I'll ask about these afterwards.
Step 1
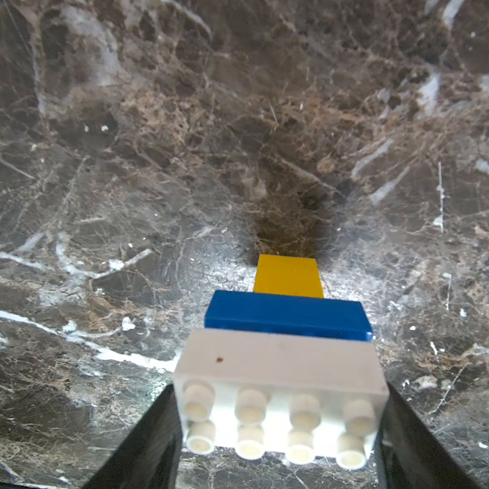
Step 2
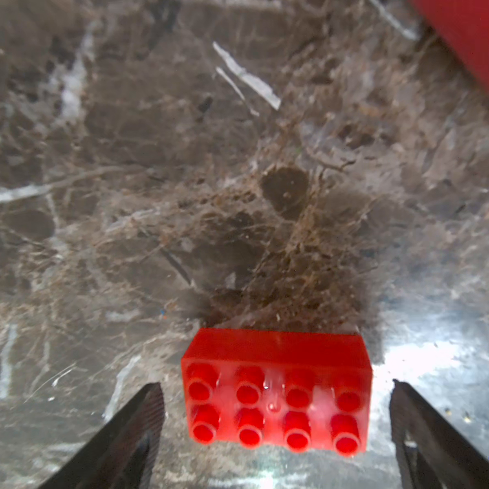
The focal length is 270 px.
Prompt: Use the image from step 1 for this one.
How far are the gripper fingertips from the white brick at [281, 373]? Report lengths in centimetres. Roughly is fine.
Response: 2 cm

